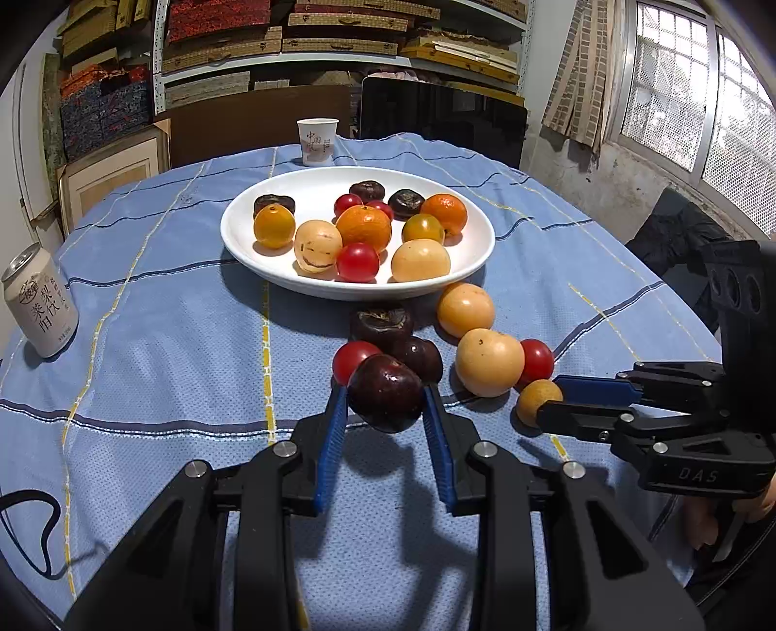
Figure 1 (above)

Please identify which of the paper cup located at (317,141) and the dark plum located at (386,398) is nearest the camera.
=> dark plum
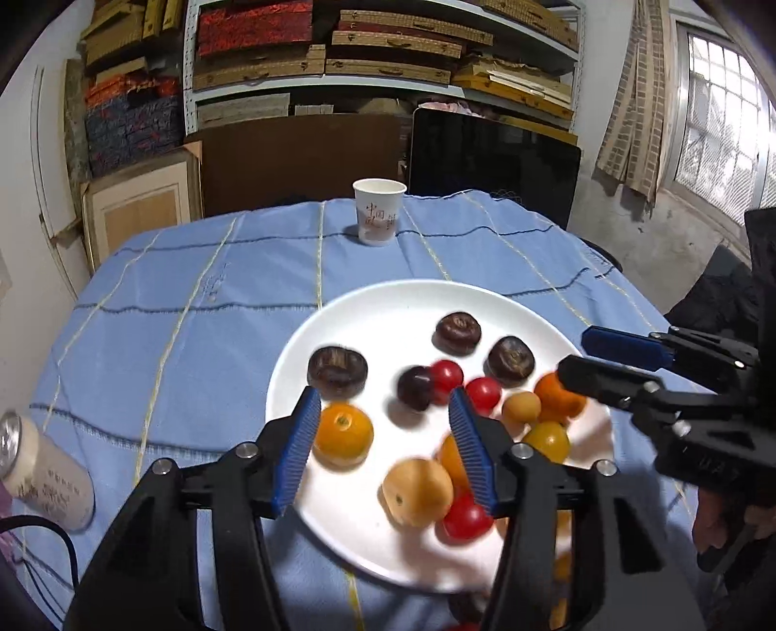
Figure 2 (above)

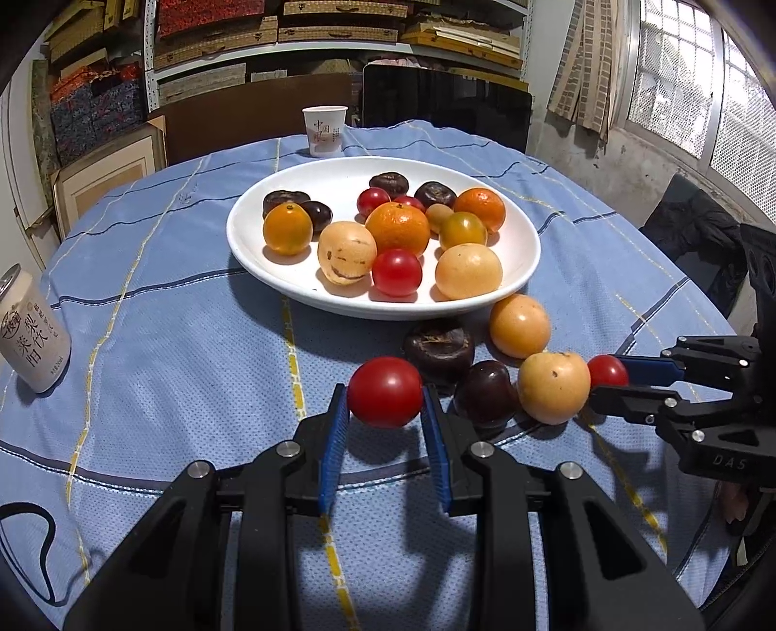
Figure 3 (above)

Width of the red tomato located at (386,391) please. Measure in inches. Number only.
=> 1.1
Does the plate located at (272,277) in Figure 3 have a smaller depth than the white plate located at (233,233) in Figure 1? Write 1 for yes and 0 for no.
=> 1
